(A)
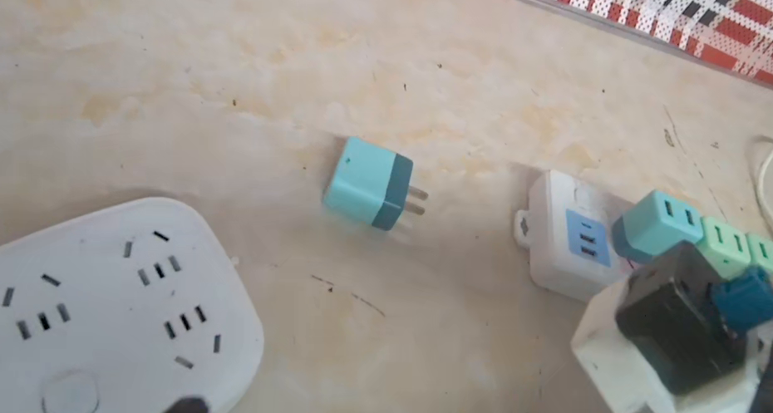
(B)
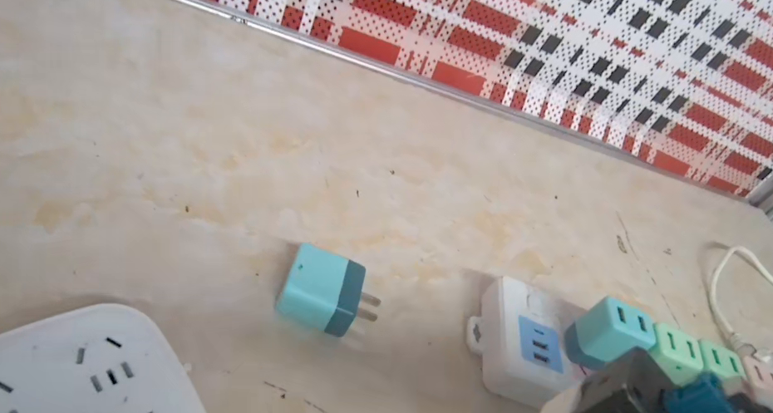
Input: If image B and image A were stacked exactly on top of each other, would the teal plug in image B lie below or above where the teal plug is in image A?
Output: Below
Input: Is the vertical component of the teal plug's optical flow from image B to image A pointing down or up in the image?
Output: Up
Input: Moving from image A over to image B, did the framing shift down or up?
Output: Up
